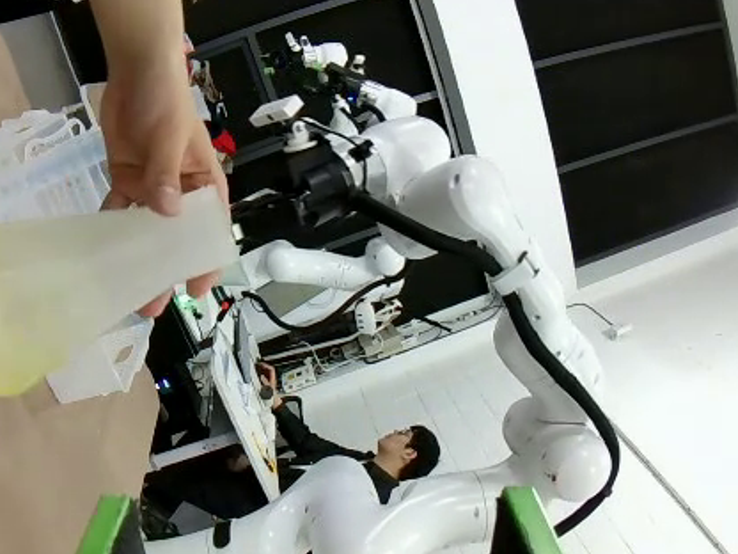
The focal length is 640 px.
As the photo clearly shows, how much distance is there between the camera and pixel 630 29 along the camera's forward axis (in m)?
4.60

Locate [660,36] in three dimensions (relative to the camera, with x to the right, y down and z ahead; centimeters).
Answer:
(239.3, -198.4, 465.7)

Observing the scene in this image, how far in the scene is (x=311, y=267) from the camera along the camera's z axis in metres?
1.91

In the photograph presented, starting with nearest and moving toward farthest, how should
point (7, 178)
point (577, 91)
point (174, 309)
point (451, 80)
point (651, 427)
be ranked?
point (7, 178), point (174, 309), point (651, 427), point (451, 80), point (577, 91)

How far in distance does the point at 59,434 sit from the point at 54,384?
0.05 metres

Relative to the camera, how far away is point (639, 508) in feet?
10.02

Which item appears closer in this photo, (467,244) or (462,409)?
(467,244)

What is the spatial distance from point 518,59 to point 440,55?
551 mm

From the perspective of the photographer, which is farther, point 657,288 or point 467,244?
point 657,288

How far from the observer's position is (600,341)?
4501mm

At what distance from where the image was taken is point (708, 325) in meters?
4.24

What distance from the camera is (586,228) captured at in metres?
5.18

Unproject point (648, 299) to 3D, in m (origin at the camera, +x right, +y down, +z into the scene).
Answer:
(2.224, 0.145, 4.797)

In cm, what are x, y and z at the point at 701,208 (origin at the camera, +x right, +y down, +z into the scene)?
(304.8, -66.6, 535.5)

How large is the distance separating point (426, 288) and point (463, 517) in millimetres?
4381

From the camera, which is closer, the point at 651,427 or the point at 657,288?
the point at 651,427

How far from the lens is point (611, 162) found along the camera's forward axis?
16.440 feet

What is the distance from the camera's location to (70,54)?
3870 millimetres

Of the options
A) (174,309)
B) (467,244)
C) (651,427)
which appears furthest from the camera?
(651,427)

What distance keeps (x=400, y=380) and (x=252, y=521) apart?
4.00 metres

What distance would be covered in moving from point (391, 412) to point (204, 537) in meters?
3.73

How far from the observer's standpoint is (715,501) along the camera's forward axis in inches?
113.77

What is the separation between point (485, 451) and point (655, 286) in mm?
2199
